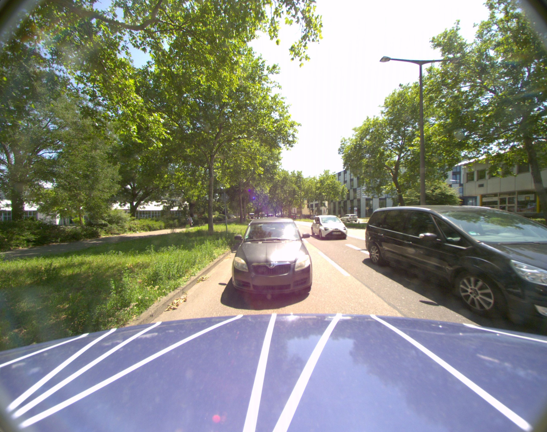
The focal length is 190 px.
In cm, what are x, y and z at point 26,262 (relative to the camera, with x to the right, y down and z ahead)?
(-802, 143, 621)

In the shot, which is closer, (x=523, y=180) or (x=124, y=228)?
(x=124, y=228)

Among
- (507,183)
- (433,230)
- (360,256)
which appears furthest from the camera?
(507,183)

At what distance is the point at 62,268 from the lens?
5.70 meters

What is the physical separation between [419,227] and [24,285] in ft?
29.3

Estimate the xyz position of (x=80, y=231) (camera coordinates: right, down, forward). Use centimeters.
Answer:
(-1318, 88, 1302)

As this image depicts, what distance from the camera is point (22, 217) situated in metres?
50.4

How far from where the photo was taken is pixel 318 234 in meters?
12.4

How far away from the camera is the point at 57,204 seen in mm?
15419

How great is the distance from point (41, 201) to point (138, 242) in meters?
12.4

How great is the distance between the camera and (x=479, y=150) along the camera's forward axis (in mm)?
15872

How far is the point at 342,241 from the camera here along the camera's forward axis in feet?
38.1

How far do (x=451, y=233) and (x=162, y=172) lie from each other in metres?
16.9

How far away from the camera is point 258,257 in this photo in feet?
12.8

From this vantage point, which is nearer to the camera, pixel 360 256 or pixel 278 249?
pixel 278 249

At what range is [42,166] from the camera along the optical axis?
11785 millimetres

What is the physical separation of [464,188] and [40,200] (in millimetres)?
48566

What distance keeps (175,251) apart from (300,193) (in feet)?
162

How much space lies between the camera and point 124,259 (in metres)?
6.58

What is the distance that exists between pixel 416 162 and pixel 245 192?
90.1ft

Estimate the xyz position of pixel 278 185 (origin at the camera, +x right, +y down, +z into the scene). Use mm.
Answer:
(1068, -9788, 58140)

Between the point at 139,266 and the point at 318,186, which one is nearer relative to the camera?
the point at 139,266

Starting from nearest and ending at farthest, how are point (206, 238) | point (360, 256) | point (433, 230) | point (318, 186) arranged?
point (433, 230) → point (360, 256) → point (206, 238) → point (318, 186)
